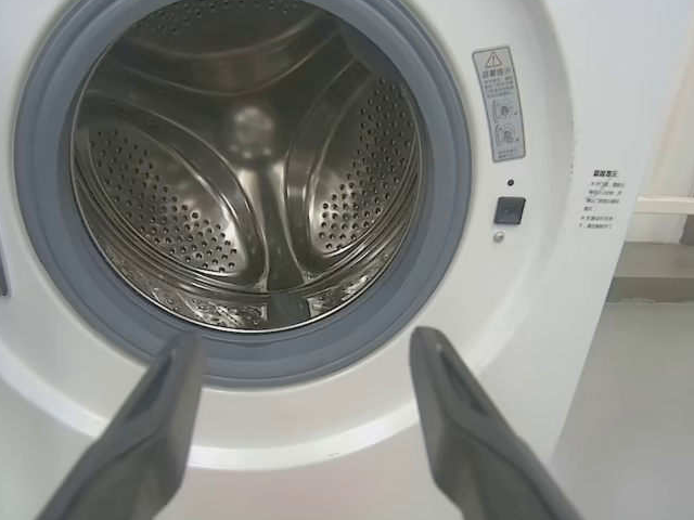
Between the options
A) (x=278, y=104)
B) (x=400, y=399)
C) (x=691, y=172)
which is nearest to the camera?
(x=400, y=399)

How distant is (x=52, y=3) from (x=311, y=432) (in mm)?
381

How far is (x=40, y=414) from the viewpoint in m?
0.403

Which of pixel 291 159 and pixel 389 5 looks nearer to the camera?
pixel 389 5

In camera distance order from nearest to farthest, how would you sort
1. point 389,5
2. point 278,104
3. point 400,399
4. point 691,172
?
point 389,5
point 400,399
point 278,104
point 691,172

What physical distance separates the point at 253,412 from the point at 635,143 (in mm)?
363

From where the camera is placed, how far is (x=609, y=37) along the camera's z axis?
0.353 metres

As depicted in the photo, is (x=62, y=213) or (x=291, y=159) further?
(x=291, y=159)

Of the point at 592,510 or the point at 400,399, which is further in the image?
the point at 592,510

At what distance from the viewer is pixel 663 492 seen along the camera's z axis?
0.771 meters

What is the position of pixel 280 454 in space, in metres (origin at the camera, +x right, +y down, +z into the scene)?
(-0.059, 0.174, 0.469)

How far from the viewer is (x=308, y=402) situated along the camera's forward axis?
46.1cm

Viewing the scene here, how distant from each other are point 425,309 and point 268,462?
0.632 ft

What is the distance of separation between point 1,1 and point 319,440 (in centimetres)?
40.5

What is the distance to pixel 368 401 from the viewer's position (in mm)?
468

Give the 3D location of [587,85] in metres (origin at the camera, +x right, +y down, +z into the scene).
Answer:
(0.160, -0.117, 0.364)

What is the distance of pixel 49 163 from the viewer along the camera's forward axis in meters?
0.340

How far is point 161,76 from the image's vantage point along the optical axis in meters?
0.614

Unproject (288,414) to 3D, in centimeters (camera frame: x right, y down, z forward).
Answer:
(-5.1, 13.6, 46.3)

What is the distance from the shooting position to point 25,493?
1.423 ft

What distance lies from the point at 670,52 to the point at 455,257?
0.651 feet

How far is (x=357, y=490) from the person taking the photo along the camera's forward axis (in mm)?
486

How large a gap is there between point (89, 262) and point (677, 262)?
1580 millimetres
